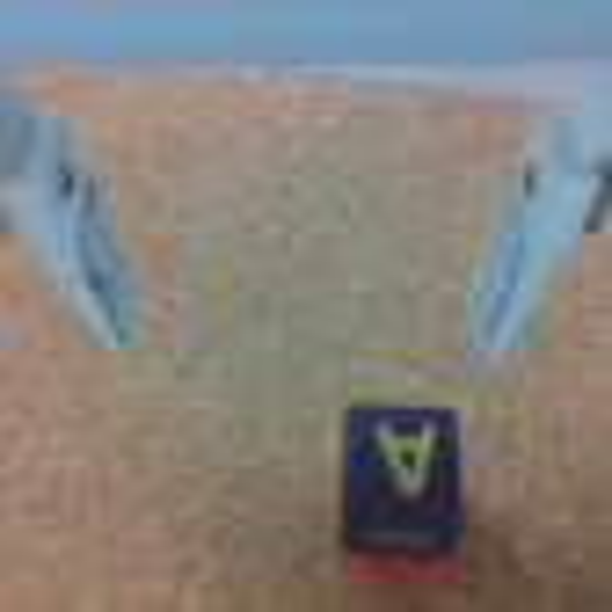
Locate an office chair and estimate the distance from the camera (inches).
Not in view.
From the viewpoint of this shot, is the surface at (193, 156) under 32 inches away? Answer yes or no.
Yes.
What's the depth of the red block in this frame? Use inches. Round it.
10 inches.
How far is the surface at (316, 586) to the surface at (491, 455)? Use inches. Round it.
3 inches.
